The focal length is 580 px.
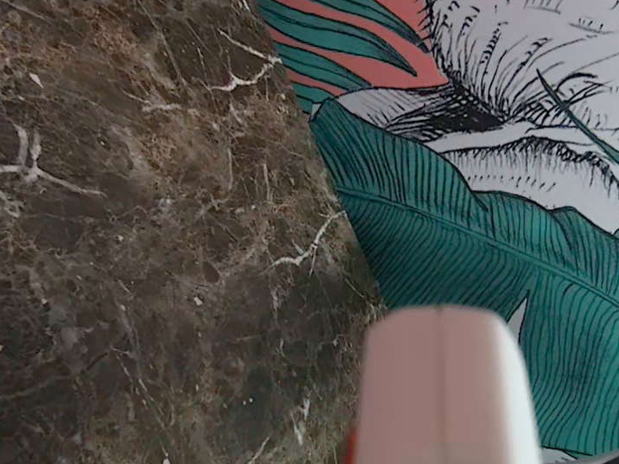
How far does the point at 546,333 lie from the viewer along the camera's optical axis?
730mm

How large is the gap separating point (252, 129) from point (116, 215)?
0.219 m

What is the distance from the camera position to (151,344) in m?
0.396

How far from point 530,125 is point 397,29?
0.195 m

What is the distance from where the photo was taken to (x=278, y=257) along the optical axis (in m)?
0.562

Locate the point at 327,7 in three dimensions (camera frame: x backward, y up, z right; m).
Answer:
(-0.771, 0.255, 0.031)

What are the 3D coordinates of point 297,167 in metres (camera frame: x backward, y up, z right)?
(-0.664, 0.063, -0.006)

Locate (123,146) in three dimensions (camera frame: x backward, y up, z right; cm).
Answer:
(-44.8, 5.1, -12.0)

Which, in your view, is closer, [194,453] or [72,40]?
[194,453]

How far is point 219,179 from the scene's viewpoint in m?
0.529

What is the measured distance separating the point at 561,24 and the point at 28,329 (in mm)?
604

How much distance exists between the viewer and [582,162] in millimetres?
674

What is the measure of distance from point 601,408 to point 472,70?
45.1 cm

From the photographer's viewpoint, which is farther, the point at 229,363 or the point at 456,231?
the point at 456,231

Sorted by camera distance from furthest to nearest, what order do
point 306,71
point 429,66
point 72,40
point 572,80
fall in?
point 306,71
point 429,66
point 572,80
point 72,40

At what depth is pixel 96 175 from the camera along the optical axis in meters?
0.416

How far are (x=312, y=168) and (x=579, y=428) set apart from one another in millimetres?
488

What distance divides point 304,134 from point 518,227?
11.17 inches

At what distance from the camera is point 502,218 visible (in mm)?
727

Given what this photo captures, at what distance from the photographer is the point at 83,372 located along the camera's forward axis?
1.146 ft

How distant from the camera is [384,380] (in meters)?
0.062

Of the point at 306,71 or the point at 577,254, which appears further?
the point at 306,71

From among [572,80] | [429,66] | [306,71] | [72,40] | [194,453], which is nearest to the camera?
[194,453]
